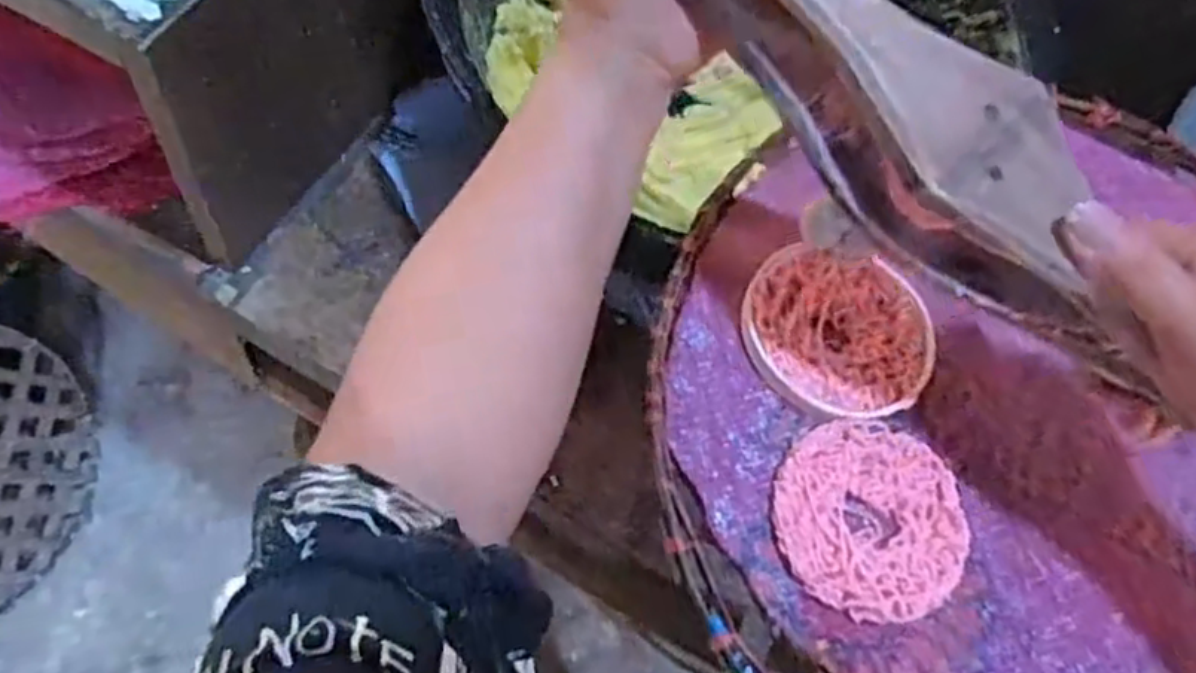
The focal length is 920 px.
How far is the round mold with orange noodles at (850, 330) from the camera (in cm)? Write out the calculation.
Edge pixels: (741, 330), (934, 330)
True size ≈ 8.8 cm
Apparent size = 934 - 741 = 193 px
Depth = focal length × true size / apparent size = 920 × 8.8 / 193 = 41.9 cm
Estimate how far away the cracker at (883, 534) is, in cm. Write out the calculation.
Edge pixels: (870, 422), (870, 623)
True size ≈ 8.3 cm
Apparent size = 623 - 422 = 201 px
Depth = focal length × true size / apparent size = 920 × 8.3 / 201 = 38.0 cm
